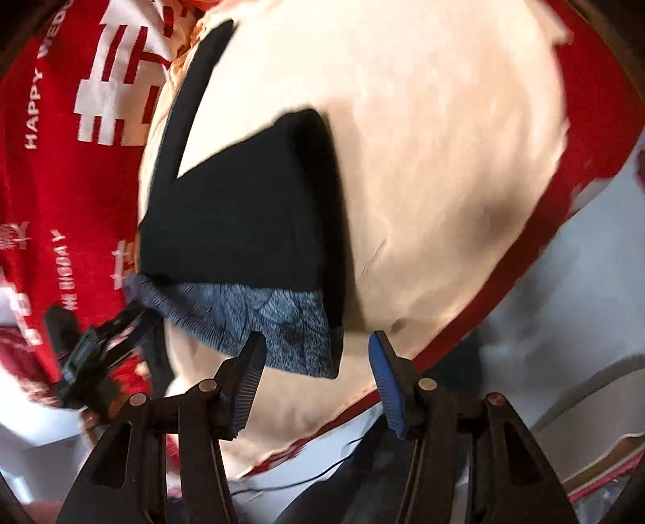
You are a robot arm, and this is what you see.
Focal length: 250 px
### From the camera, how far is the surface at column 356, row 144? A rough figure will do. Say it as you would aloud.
one hundred twenty-nine millimetres

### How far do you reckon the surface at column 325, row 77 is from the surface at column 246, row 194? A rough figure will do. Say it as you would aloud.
ninety-eight millimetres

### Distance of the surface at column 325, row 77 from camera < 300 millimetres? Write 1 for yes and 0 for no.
1

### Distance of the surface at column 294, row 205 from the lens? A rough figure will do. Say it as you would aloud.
one hundred thirty-eight millimetres

